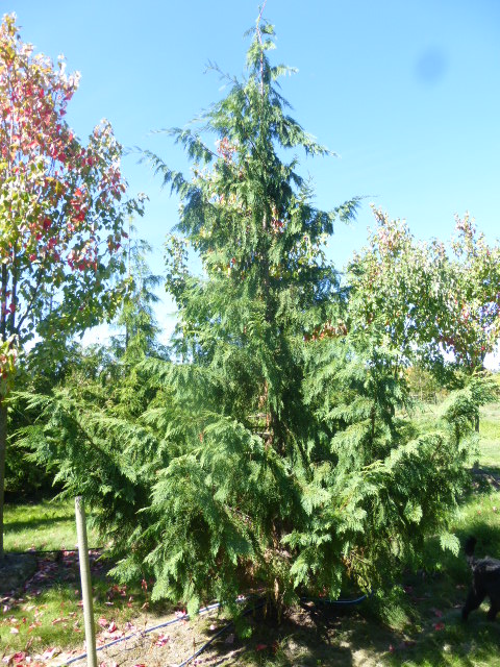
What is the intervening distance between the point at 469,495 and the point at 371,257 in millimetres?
7956

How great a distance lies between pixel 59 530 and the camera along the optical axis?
30.1 feet

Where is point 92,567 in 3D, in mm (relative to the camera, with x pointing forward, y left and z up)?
(7488, 2663, -3945)

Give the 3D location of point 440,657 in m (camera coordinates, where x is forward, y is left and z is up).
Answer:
(4.95, -2.12, -3.61)

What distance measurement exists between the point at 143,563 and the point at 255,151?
550cm

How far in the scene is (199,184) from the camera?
638 centimetres

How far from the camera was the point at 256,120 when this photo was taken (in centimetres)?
634

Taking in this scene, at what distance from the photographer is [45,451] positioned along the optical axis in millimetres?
5582

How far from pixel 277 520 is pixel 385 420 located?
1837mm

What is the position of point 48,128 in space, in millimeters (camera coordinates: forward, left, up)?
(6840, 3106, 3154)

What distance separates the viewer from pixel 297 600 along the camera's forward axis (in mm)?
4992

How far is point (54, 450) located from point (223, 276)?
3162 mm

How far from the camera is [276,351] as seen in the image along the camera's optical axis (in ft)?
18.8

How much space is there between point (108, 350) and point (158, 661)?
29.0 ft

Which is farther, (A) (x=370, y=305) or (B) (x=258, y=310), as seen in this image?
(A) (x=370, y=305)

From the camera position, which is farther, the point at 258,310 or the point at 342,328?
the point at 342,328

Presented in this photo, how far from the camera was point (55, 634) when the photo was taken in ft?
17.6

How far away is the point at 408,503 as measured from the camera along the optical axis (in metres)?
4.69

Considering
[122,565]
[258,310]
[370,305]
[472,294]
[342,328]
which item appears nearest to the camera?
[122,565]

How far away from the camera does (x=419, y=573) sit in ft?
23.3

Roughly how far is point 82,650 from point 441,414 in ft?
16.3

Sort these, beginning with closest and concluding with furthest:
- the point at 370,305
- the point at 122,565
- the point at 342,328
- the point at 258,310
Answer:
the point at 122,565, the point at 258,310, the point at 342,328, the point at 370,305

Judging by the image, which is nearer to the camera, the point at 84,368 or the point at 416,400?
the point at 416,400
